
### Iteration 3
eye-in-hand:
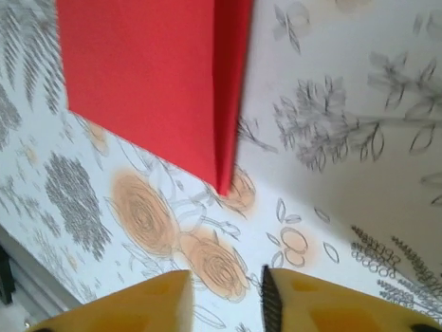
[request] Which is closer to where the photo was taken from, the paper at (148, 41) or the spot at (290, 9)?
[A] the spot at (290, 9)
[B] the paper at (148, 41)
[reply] [A] the spot at (290, 9)

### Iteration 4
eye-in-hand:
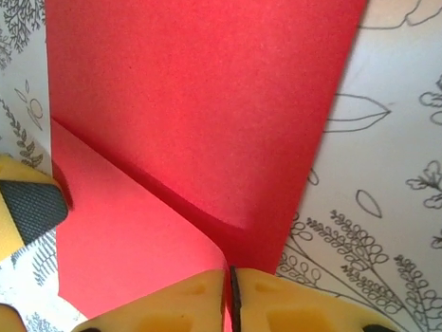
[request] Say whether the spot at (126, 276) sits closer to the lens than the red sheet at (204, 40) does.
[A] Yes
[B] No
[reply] [B] No
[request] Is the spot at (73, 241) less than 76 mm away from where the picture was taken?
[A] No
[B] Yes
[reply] [A] No
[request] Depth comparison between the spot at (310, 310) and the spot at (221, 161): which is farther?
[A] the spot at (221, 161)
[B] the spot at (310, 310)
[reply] [A] the spot at (221, 161)

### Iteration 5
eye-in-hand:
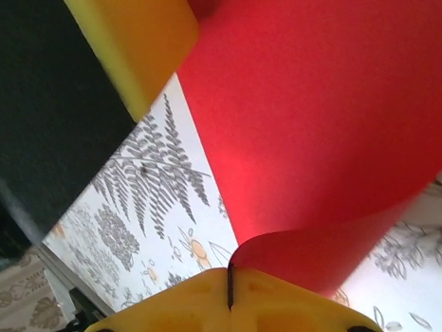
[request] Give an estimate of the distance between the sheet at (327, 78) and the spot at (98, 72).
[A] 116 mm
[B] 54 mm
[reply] [B] 54 mm

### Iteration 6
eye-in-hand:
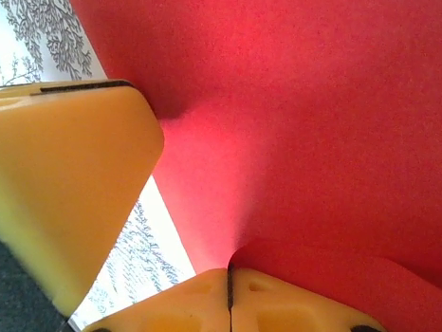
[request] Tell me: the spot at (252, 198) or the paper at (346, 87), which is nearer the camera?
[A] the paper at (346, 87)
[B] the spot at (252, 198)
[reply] [A] the paper at (346, 87)
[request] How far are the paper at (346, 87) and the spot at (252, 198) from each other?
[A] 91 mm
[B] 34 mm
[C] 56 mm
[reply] [B] 34 mm
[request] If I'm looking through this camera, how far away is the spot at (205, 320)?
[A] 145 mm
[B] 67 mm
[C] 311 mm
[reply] [B] 67 mm
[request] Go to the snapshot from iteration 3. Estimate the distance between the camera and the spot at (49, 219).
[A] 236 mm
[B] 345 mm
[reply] [A] 236 mm
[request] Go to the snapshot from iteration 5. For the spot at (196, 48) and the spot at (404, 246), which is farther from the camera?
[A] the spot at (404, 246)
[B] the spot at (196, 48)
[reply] [B] the spot at (196, 48)
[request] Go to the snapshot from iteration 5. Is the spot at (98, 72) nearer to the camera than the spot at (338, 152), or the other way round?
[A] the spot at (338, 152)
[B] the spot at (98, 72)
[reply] [B] the spot at (98, 72)
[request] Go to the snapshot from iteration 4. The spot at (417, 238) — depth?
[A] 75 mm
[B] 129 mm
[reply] [A] 75 mm
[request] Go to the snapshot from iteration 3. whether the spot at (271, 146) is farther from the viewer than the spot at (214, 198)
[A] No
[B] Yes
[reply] [A] No
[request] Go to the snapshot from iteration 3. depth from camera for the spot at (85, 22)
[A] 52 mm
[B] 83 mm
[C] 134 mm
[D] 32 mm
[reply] [C] 134 mm
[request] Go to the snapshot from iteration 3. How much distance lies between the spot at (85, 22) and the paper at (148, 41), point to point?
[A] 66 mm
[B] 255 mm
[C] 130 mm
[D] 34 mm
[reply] [D] 34 mm
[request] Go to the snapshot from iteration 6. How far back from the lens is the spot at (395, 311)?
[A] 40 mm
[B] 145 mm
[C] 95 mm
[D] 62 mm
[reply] [D] 62 mm
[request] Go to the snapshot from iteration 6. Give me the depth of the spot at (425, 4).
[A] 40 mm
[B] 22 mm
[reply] [A] 40 mm
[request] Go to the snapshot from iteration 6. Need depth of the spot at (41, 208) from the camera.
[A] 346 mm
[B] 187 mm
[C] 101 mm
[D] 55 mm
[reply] [D] 55 mm
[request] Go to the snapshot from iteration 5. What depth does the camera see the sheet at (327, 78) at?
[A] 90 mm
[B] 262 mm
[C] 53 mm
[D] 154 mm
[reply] [A] 90 mm
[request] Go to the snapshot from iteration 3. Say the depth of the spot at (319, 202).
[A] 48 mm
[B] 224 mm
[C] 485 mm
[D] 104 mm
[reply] [D] 104 mm
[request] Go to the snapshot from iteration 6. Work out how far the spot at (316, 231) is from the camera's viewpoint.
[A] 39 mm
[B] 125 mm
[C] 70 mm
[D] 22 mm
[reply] [C] 70 mm
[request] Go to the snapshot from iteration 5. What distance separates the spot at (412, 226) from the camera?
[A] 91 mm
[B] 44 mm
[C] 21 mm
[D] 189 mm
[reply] [A] 91 mm
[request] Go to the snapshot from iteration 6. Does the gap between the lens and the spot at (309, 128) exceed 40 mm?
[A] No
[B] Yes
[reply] [B] Yes
